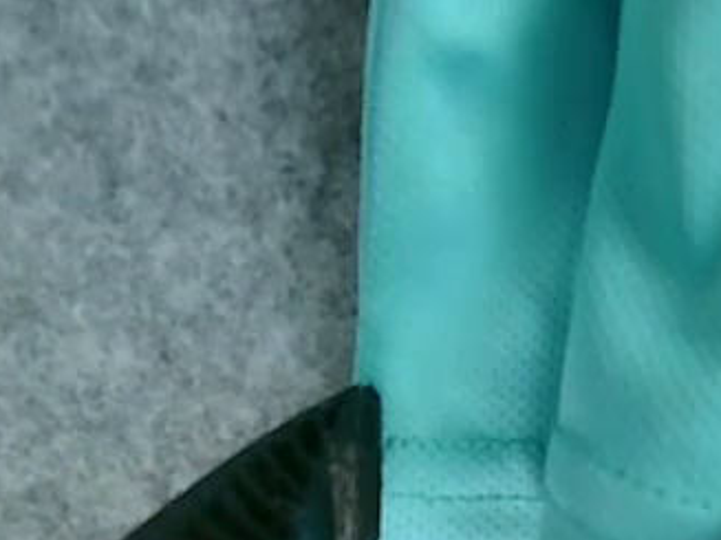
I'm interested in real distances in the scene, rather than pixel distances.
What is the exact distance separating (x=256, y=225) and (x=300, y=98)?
0.02 meters

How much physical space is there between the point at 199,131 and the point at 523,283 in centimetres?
4.4

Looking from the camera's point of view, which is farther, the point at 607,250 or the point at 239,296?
the point at 239,296

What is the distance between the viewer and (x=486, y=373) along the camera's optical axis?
0.12m

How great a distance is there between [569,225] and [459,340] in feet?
0.06

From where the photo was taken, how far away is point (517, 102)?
0.371ft

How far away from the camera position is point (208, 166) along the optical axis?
0.418 ft

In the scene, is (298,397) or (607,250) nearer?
(607,250)

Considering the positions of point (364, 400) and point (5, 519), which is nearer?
point (364, 400)

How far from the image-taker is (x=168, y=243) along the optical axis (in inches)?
5.12

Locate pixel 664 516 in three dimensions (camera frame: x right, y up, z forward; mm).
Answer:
(33, -27, 107)

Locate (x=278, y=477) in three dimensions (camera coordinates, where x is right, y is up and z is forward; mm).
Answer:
(-8, -21, 107)

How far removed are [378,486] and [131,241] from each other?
0.144ft

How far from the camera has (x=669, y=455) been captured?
0.348 ft

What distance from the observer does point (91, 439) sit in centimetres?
13.7

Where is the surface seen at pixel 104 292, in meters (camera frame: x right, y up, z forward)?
(-0.032, -0.003, 0.132)

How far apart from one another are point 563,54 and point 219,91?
0.04 metres

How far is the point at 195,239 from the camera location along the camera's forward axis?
130mm

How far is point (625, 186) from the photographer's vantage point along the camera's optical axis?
0.10 metres

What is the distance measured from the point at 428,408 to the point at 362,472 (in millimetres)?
13

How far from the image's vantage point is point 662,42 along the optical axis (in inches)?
3.85
